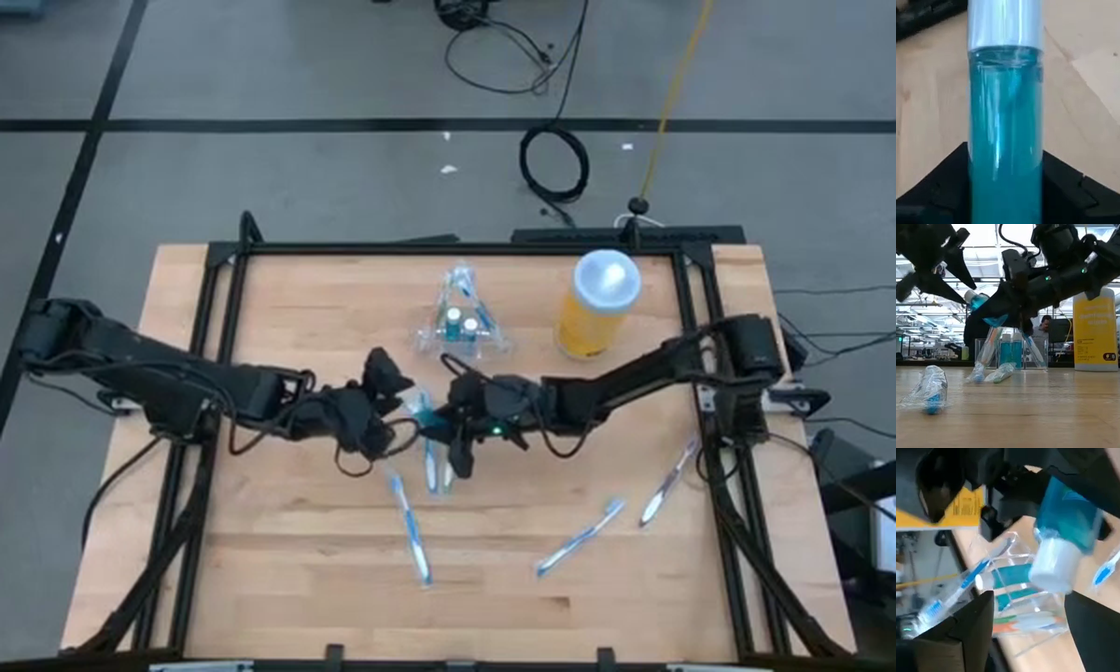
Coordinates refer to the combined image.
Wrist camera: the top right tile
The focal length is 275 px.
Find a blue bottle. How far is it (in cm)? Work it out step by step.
Pixel: (1005, 121)
Edges: (970, 115), (1041, 115)
Size in pixels = 1041 − 970 = 71 px
Real size ≈ 1.9 cm
Depth = focal length × real size ÷ size in pixels = 275 × 1.9 ÷ 71 = 7.4 cm
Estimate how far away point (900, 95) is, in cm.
34.1
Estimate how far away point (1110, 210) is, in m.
0.057
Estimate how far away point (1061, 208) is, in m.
0.067
